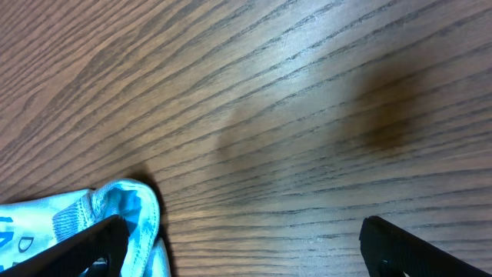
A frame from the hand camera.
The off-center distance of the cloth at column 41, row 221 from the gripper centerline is 0.17 m left.
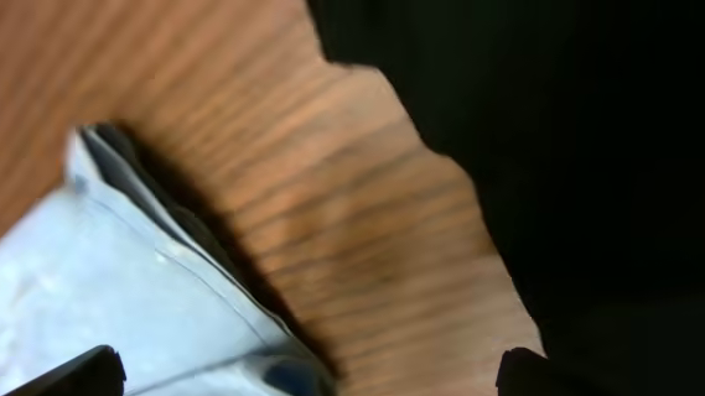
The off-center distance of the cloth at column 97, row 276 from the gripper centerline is 0.09 m left.
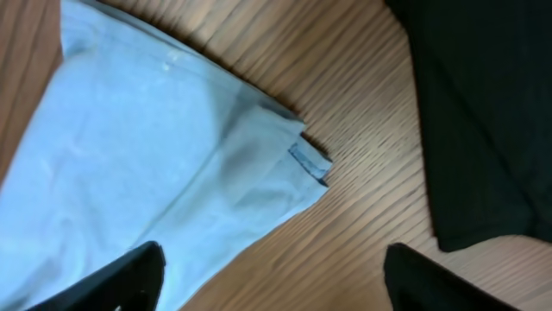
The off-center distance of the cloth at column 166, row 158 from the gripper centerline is 0.07 m left.
